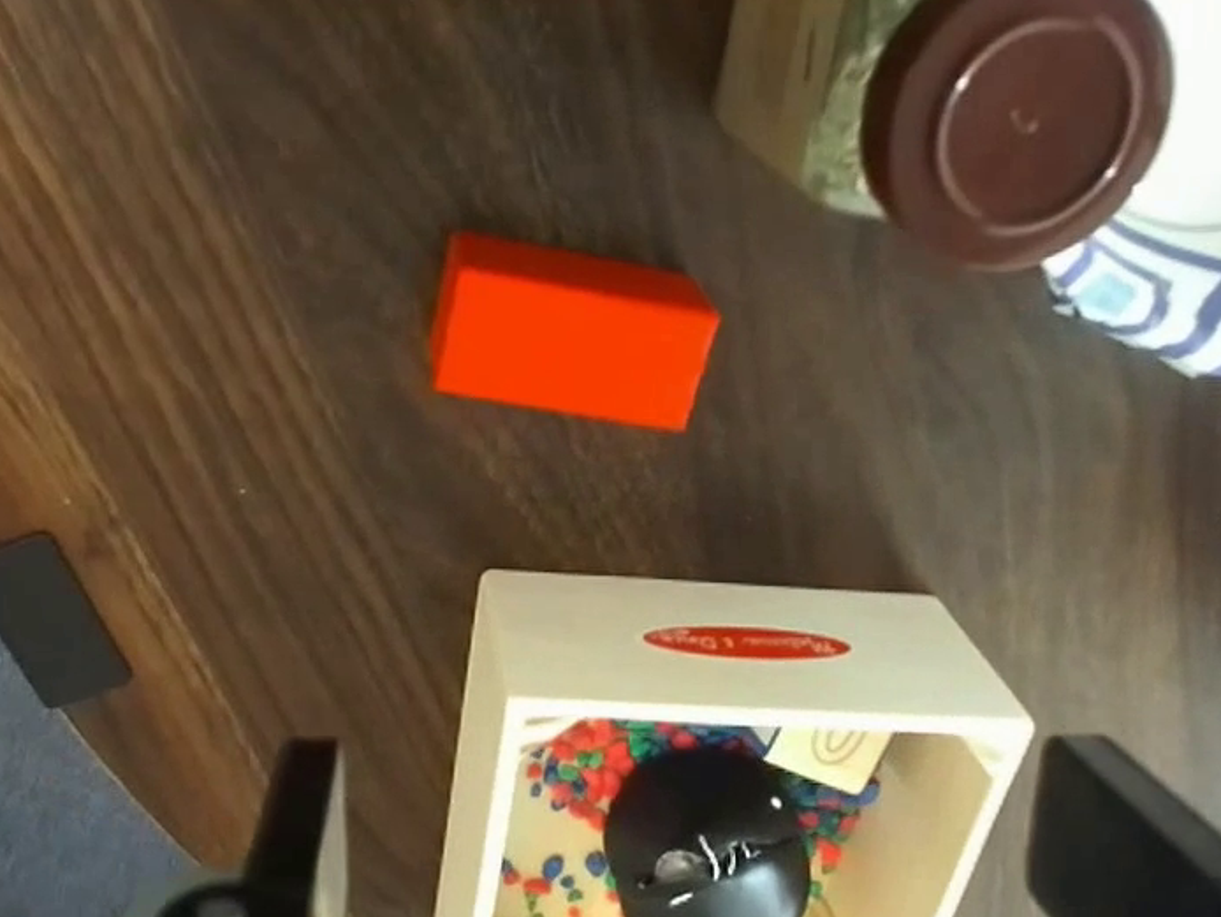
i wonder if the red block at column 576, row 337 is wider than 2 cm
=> Yes.
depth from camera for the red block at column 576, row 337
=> 28.4 cm, roughly.
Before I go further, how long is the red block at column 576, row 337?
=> Estimated 6.2 cm.
